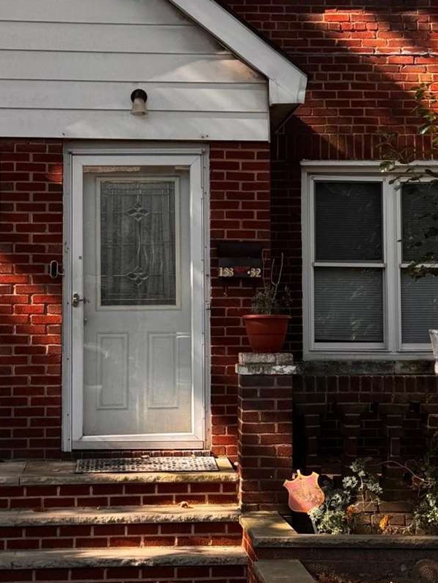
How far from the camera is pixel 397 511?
812 centimetres

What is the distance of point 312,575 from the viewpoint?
6853 millimetres

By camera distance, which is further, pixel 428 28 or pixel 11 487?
pixel 428 28

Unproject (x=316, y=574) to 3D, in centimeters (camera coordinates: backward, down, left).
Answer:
(-696, 170, -59)

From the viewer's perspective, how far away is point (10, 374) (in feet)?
27.5

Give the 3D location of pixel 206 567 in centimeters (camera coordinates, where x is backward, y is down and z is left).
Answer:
(-733, 174, 8)

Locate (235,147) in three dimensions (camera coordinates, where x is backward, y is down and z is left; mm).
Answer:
(-8545, -1083, -126)

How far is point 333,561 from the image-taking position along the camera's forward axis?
23.2 ft

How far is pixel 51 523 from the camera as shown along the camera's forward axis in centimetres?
739

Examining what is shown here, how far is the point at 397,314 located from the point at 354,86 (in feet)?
6.54

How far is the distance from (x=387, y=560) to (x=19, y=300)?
128 inches

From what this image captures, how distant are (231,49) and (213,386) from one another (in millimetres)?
2495

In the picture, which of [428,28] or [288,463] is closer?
[288,463]

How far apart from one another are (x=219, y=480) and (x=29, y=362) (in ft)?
5.46

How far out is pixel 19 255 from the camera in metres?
8.43

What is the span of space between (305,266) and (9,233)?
265cm

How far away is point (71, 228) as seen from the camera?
8526 millimetres

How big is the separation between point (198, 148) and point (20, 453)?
102 inches

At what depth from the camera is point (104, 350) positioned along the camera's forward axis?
858 centimetres

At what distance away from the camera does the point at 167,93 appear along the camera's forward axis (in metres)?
8.41

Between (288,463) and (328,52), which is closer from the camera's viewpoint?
(288,463)
